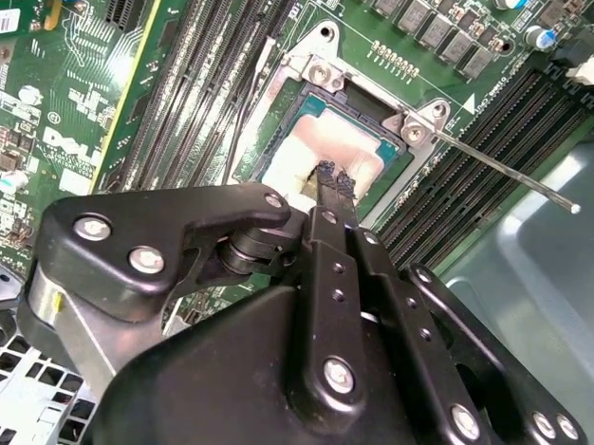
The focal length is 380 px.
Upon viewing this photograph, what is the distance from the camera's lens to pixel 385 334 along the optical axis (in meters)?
0.089

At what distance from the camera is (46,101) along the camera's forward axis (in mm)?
156

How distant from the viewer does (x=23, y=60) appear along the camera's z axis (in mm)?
147

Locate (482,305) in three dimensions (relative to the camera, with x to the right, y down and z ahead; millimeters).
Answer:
(86, 39, 174)

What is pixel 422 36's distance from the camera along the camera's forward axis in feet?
0.444

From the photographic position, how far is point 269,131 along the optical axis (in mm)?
159

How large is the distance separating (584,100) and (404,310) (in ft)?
0.384

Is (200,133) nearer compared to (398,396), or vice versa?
(398,396)

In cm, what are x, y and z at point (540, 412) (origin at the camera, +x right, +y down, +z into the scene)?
(5.4, 4.2, 8.3)

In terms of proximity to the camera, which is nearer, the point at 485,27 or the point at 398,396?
the point at 398,396

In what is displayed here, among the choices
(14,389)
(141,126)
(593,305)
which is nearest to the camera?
(593,305)

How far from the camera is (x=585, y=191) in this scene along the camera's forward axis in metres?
0.157

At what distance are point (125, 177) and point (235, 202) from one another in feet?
0.298

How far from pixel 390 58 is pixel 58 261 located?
132 mm

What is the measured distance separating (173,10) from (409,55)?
3.44 inches

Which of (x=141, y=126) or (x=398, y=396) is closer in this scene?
(x=398, y=396)

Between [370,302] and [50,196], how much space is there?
16.4 centimetres

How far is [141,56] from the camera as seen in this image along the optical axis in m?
0.117

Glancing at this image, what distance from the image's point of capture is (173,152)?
0.164 m

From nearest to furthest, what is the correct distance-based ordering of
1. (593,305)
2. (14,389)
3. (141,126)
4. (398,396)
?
(398,396)
(593,305)
(141,126)
(14,389)

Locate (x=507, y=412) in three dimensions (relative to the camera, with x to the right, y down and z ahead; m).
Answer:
(0.047, 0.043, 0.084)

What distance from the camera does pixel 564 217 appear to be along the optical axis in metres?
0.160

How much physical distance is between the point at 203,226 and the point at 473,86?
125 millimetres
